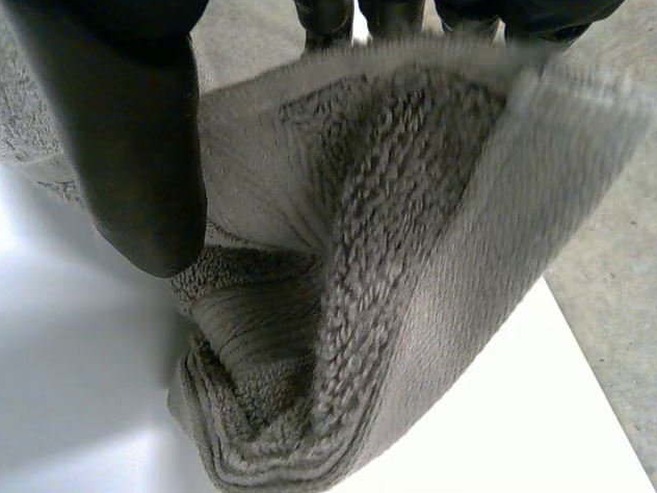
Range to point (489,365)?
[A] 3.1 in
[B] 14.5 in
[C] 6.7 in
B
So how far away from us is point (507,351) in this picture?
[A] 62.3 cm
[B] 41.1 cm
B
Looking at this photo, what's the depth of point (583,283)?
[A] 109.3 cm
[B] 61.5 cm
B
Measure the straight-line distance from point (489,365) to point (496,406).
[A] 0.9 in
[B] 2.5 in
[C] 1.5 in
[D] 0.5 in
C
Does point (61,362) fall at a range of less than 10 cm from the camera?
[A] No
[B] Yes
A
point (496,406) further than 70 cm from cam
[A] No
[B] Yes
A
